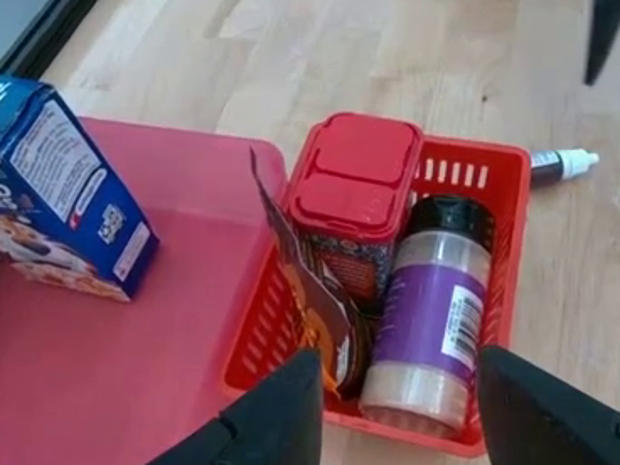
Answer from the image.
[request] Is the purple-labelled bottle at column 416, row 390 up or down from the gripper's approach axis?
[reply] Shift down.
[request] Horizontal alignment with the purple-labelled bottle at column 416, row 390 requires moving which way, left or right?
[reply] The answer is right.
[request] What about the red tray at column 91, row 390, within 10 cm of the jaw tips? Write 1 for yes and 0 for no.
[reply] 0
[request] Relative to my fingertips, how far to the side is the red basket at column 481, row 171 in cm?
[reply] Probably 5.9 cm to the right.
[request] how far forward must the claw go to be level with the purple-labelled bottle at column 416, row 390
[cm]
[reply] About 9.8 cm.
